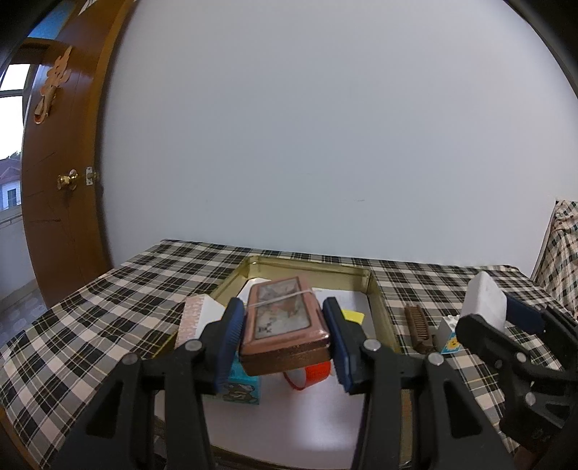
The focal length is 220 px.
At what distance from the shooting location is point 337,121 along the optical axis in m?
0.408

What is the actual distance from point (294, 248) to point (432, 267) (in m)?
0.348

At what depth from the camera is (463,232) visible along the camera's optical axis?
430 millimetres

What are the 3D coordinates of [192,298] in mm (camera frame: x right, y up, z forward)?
(-81, -46, 184)

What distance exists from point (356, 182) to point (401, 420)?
464 millimetres

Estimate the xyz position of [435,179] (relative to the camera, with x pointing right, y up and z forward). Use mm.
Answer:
(355, 158, 406)

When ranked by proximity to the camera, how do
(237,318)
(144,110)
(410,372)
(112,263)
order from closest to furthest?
(410,372), (237,318), (144,110), (112,263)

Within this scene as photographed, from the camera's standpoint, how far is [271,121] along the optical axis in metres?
0.429

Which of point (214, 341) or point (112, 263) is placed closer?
point (214, 341)

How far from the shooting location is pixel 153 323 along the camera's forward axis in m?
0.237

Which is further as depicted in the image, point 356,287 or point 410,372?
point 356,287

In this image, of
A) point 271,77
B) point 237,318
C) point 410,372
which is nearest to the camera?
point 410,372

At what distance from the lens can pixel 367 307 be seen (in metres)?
0.289

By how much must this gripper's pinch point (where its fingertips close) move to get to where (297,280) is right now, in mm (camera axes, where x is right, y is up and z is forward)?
(10, 14, 11)

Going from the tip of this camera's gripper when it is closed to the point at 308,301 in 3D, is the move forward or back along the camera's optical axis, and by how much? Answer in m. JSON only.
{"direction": "back", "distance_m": 0.018}

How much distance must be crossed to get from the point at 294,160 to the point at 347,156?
11.5 cm

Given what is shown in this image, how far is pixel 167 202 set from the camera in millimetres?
530

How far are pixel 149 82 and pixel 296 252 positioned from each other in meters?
0.658

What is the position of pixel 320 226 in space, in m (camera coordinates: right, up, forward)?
(0.086, 0.047, 0.489)

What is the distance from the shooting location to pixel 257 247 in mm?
529

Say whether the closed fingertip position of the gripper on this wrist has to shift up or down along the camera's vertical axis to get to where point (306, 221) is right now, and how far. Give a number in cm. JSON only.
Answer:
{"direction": "up", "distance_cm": 9.2}

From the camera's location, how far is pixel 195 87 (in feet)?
1.376

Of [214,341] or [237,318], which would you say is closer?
[214,341]

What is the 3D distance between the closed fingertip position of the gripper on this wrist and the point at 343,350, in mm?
60

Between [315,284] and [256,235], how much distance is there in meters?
0.230

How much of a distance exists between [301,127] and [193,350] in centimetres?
46.7

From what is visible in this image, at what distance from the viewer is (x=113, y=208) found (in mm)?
569
